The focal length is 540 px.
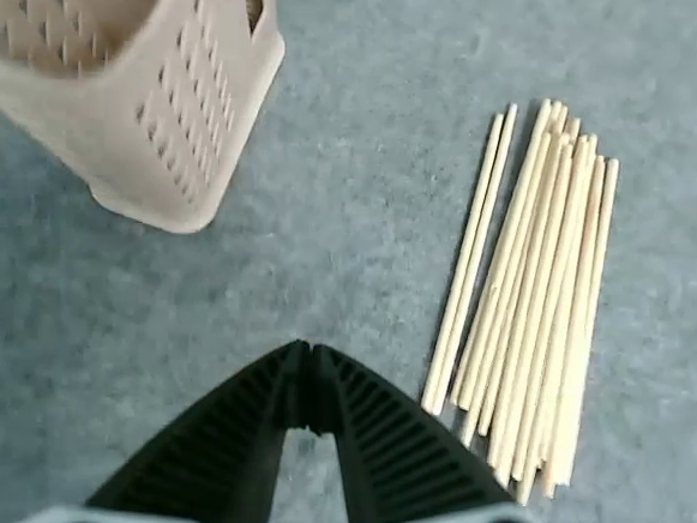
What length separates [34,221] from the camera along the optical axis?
29.0 cm

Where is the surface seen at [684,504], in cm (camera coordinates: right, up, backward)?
(17.7, -12.8, -28.6)

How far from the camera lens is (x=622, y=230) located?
1.055 ft

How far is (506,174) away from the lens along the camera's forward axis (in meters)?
0.32

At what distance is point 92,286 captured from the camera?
28.4cm

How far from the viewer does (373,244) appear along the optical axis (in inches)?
11.99

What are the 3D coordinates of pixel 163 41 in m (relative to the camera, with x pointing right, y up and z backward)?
(-0.060, 0.071, -0.175)

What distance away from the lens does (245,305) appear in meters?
0.29

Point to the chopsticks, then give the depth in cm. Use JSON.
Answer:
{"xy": [532, 313], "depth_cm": 29.0}

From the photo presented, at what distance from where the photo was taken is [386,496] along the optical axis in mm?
84

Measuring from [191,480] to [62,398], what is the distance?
0.22 metres

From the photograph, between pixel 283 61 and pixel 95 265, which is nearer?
pixel 95 265

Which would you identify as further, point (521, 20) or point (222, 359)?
point (521, 20)

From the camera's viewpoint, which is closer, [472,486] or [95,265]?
[472,486]

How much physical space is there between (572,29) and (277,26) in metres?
0.19

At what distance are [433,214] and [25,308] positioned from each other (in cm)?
22.3

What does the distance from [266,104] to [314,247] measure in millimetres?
92

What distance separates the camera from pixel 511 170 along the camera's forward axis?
32.5cm
